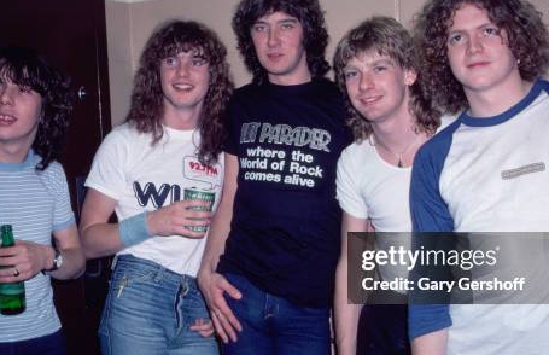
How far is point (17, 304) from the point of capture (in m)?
1.26

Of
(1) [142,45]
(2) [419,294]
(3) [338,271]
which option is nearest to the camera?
(2) [419,294]

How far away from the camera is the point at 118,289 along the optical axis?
1.47 metres

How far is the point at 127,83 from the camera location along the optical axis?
7.10 ft

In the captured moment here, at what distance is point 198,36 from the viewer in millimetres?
1636

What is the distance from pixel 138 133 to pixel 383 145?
0.79 m

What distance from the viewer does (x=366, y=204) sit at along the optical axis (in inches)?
56.2

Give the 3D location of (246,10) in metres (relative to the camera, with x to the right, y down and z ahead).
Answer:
(-0.09, -0.57, 1.63)

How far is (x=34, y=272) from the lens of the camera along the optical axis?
129cm

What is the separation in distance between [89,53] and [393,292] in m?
1.46

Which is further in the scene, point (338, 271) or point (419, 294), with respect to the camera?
point (338, 271)

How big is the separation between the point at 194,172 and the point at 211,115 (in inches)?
8.6

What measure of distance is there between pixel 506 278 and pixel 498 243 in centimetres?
9

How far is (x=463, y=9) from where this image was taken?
1.24 metres

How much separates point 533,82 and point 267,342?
41.0 inches

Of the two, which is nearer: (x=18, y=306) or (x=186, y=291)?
(x=18, y=306)

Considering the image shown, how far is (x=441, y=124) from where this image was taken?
4.52ft

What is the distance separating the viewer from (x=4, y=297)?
1244 millimetres

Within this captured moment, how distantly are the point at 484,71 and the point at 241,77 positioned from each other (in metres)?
1.10

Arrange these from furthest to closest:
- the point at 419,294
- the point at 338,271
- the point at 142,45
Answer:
the point at 142,45 → the point at 338,271 → the point at 419,294

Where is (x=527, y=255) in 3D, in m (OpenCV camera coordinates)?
(0.57, 0.18, 1.06)

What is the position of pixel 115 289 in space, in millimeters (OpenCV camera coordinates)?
(-497, 349, 1482)
